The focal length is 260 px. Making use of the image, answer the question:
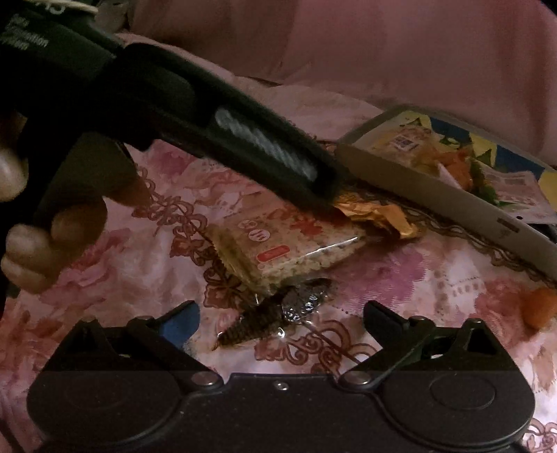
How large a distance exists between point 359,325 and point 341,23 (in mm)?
600

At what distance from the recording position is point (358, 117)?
338 mm

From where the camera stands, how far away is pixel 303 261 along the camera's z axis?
0.16m

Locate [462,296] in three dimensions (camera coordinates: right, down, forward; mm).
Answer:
(134, 41, 155)

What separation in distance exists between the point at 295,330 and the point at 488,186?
222 millimetres

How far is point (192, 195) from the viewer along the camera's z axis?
9.90 inches

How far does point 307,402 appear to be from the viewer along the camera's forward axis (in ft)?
0.16

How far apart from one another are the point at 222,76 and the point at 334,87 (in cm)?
23.3

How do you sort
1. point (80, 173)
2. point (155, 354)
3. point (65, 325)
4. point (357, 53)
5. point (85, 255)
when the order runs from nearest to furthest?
point (155, 354) → point (80, 173) → point (65, 325) → point (85, 255) → point (357, 53)

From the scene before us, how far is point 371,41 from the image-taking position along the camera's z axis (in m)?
0.42

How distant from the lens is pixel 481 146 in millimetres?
304

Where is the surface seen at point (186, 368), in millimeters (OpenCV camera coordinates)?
(-25, 34, 59)

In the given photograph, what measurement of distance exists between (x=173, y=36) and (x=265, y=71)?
1.194 ft

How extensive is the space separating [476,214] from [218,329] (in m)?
0.22

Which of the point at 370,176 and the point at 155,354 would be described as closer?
the point at 155,354

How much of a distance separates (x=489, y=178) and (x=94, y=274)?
0.44 metres

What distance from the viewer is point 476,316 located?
14.3 centimetres

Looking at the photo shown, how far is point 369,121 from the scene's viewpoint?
0.948ft

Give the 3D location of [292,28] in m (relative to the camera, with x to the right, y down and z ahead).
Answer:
(0.026, -0.508, 0.472)

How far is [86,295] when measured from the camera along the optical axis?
0.534 feet

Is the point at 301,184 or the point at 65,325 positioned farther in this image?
the point at 65,325

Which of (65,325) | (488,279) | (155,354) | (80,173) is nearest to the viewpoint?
(155,354)

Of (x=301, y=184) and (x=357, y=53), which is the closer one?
(x=301, y=184)
